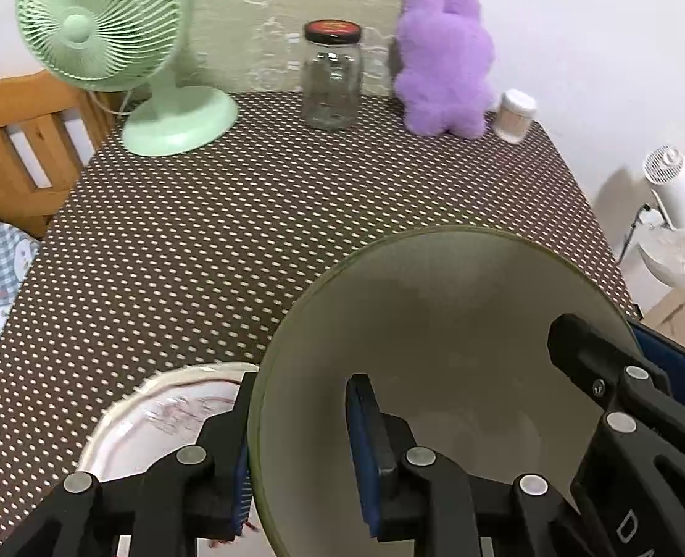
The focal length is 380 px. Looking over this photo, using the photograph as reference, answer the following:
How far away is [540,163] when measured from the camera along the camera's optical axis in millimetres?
490

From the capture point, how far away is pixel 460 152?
476 millimetres

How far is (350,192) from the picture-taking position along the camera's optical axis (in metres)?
0.408

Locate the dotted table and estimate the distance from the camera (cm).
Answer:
(239, 224), 37.2 cm

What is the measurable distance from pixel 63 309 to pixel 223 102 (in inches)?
13.85

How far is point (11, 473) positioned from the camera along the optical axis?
0.197 metres

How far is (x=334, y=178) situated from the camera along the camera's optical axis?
422mm

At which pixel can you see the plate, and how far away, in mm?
[165, 428], 211 mm

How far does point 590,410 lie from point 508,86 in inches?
23.11

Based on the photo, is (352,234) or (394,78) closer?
(352,234)

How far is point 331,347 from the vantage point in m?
0.116

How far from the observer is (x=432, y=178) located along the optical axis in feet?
1.434

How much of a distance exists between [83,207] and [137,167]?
0.089 meters

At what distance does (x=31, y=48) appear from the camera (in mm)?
258

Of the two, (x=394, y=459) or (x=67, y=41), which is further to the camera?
(x=67, y=41)

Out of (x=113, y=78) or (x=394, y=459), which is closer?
(x=394, y=459)

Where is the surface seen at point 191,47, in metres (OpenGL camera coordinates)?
(-0.220, 0.355, -0.466)

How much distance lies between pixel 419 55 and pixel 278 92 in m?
0.230

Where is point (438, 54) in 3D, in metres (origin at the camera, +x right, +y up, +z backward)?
(0.128, 0.283, -0.412)
